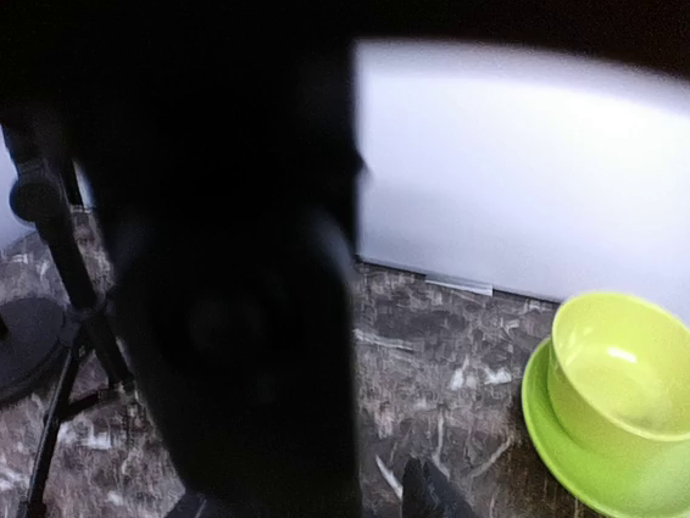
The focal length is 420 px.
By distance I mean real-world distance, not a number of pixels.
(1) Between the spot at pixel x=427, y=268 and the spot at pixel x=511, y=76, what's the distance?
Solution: Estimated: 18.0 cm.
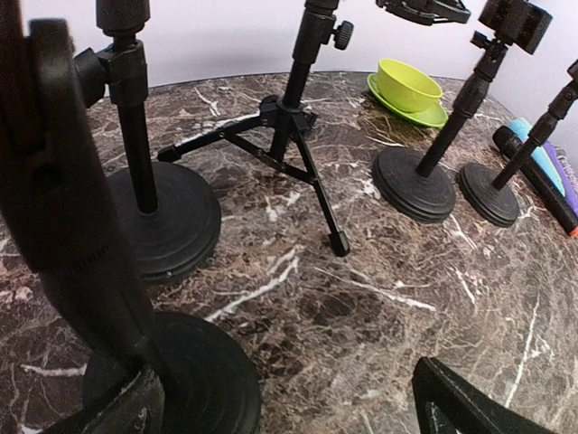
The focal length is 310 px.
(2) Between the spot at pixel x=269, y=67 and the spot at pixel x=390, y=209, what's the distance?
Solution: Estimated: 30.6 cm.
